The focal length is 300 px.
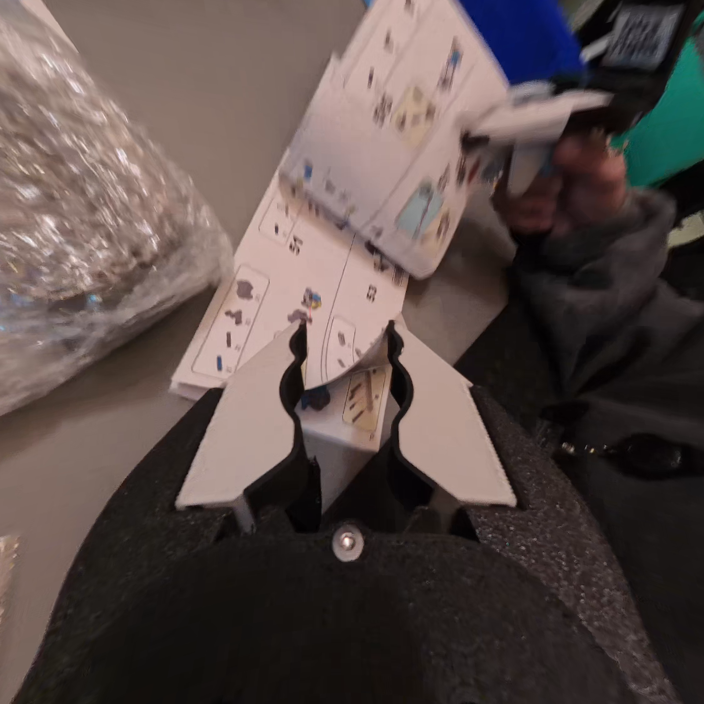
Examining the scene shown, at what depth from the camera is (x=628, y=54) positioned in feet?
0.72

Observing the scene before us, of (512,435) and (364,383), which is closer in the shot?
(512,435)

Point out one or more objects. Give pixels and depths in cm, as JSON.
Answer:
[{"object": "raised page", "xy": [381, 133], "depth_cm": 18.4}, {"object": "white instruction booklet", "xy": [304, 289], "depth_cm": 19.5}, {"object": "grey table", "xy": [190, 114], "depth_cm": 18.0}]

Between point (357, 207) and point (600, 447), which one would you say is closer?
point (357, 207)

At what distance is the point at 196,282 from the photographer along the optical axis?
0.13m

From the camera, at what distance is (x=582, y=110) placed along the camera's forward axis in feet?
0.61

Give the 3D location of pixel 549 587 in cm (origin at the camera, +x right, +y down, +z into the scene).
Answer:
(3.3, 3.9, 4.9)

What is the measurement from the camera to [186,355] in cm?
14.6

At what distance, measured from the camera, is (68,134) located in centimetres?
10.1

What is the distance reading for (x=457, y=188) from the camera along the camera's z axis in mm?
218

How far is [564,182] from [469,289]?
0.375 ft

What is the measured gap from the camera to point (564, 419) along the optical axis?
0.29 m

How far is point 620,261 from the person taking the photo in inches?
11.15

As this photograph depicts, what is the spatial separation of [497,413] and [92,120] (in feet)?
0.56

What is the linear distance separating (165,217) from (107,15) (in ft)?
0.53

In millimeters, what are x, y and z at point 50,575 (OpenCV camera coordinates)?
(-107, 80, 105)

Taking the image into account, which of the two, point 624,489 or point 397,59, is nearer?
point 397,59

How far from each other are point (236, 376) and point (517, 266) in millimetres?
363
